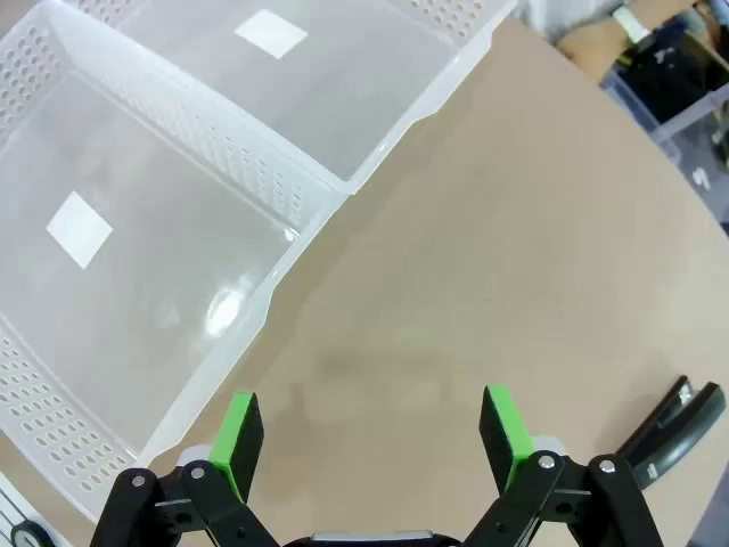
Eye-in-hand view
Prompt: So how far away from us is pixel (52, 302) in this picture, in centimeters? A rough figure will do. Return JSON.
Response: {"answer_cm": 23}

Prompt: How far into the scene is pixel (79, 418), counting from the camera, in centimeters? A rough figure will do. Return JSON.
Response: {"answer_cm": 21}

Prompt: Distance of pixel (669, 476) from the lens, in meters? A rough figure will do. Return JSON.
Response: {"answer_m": 0.29}

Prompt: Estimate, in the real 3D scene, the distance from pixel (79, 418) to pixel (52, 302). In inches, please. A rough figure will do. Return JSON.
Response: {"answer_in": 3}

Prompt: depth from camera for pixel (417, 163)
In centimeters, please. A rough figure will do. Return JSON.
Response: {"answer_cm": 29}

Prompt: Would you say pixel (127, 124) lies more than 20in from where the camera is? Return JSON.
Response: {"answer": false}

